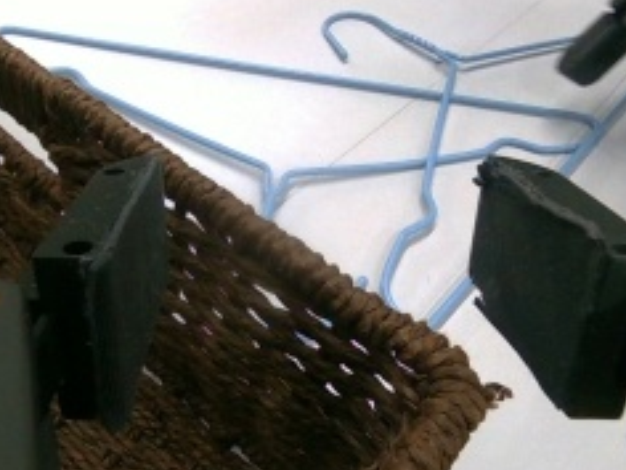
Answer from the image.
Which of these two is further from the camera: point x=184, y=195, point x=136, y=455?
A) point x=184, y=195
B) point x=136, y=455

B) point x=136, y=455

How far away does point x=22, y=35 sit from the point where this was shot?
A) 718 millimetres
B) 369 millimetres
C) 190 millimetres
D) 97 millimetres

B) 369 millimetres

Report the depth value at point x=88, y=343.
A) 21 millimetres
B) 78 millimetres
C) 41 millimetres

B) 78 millimetres

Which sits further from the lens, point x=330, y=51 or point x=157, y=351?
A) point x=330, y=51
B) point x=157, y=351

A) point x=330, y=51

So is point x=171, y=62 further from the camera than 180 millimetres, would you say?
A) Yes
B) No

A) Yes

